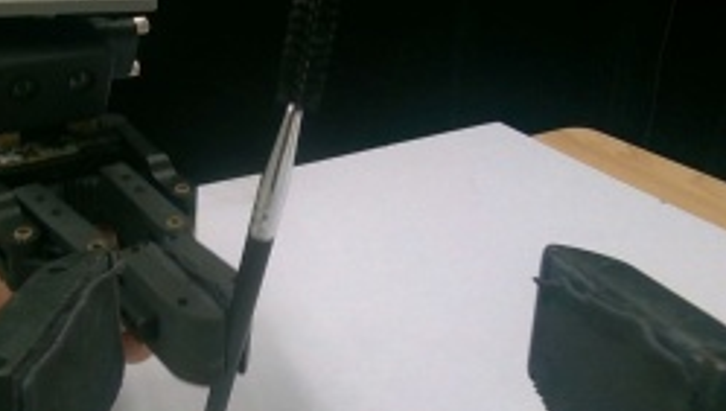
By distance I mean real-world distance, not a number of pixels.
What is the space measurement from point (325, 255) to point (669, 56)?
4.026 feet

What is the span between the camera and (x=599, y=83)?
150.2 cm

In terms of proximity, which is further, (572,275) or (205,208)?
(205,208)

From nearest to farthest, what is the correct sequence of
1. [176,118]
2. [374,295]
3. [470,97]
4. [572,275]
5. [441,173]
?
[572,275] < [374,295] < [441,173] < [176,118] < [470,97]

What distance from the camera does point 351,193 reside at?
52.1cm

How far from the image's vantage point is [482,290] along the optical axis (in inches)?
15.62

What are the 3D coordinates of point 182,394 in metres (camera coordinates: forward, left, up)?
(0.311, 0.093, -0.097)

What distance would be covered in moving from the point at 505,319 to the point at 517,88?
1217 millimetres

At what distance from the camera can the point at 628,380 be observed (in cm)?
8.1

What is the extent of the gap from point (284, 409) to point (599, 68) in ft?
4.489

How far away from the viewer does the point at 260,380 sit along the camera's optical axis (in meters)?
0.323

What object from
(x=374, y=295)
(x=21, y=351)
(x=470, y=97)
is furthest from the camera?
(x=470, y=97)

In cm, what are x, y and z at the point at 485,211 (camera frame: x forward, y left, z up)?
(49.2, -8.9, -0.5)

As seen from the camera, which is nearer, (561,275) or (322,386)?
(561,275)

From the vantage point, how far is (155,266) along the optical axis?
0.163 metres

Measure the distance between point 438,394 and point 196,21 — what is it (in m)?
0.921

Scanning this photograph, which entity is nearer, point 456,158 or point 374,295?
point 374,295

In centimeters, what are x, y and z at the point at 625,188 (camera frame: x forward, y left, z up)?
(52.2, -19.9, 1.2)

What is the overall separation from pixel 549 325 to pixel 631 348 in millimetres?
18

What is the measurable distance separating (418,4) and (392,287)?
3.312ft

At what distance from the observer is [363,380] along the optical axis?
1.058ft

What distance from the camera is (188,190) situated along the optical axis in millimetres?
214

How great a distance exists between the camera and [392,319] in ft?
1.215
